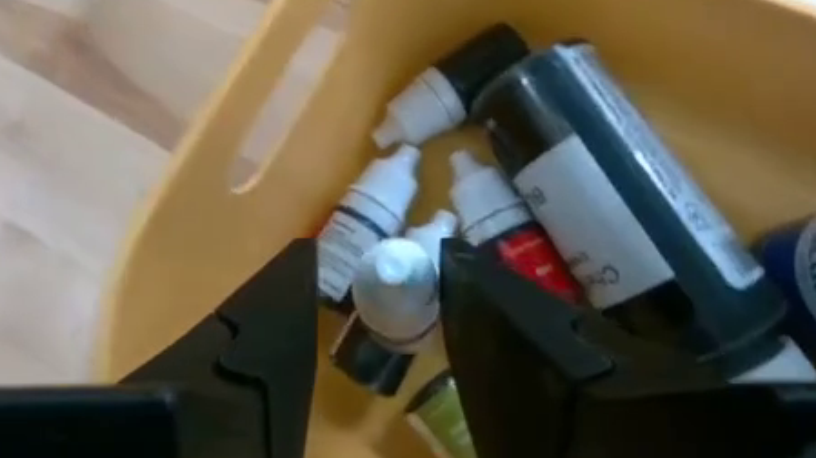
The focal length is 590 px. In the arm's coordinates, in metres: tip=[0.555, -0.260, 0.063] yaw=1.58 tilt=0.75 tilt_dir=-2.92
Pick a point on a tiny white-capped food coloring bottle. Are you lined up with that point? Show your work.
Tiny white-capped food coloring bottle: at (395, 277)
Where the gripper would land if it went straight down: (384, 260)
Gap right in the image ≈ 0.002 m
Gap up in the image ≈ -0.004 m
Image right, in the arm's axes = (cos(yaw), sin(yaw)) = (cos(1.58), sin(1.58)) = (-0.009, 1.000)
Image up, in the arm's axes = (-sin(yaw), cos(yaw)) = (-1.000, -0.009)
Move = gap right * image right + gap up * image up = 0.002 * (-0.009, 1.000) + (-0.004) * (-1.000, -0.009) = (0.004, 0.002) m
Target = tip + move = (0.555, -0.260) + (0.004, 0.002) = (0.559, -0.258) m
Distance to move = sqrt(0.004^2 + 0.002^2) = 0.004 m
Lined up (within 0.02 m)? 0.004 < 0.02, so yes
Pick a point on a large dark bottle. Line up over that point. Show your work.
Large dark bottle: at (609, 195)
Where the gripper would land if it went straight down: (384, 260)
Gap right in the image ≈ 0.048 m
Gap up in the image ≈ 0.019 m
Image right, in the arm's axes = (cos(yaw), sin(yaw)) = (cos(1.58), sin(1.58)) = (-0.009, 1.000)
Image up, in the arm's axes = (-sin(yaw), cos(yaw)) = (-1.000, -0.009)
Move = gap right * image right + gap up * image up = 0.048 * (-0.009, 1.000) + 0.019 * (-1.000, -0.009) = (-0.019, 0.048) m
Target = tip + move = (0.555, -0.260) + (-0.019, 0.048) = (0.536, -0.212) m
Distance to move = sqrt((-0.019)^2 + 0.048^2) = 0.052 m
Lined up already (within 0.02 m)? 0.052 >= 0.02, so no
